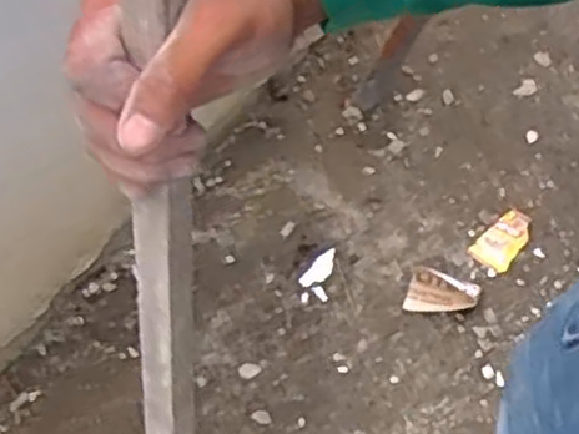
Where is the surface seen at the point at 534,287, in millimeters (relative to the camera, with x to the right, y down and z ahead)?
(419, 121, 1539)

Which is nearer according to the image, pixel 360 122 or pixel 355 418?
pixel 355 418

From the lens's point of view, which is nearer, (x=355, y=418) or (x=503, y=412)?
(x=503, y=412)

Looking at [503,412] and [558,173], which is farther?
[558,173]

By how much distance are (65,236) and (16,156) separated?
23.9 centimetres

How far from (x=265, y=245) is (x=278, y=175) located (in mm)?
150

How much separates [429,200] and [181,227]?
122.9cm

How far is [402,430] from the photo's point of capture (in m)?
1.442

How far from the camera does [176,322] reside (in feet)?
1.672

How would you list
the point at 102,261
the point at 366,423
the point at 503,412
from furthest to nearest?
the point at 102,261 > the point at 366,423 > the point at 503,412

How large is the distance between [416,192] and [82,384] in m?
0.663

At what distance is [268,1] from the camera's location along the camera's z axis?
395 millimetres

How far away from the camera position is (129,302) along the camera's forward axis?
1.627 meters

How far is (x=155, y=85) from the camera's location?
375 millimetres

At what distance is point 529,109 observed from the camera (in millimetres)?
1720

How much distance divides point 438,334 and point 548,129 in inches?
18.78

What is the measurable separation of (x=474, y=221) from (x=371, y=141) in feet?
0.868

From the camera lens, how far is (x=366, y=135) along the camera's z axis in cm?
174.4

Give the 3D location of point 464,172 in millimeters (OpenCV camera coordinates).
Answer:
(326, -82, 1676)

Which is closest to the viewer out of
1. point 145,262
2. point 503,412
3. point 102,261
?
point 145,262

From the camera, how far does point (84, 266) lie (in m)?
1.601

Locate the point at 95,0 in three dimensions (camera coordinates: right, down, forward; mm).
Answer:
(-83, -93, 399)

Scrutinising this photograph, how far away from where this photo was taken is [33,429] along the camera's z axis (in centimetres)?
154.0
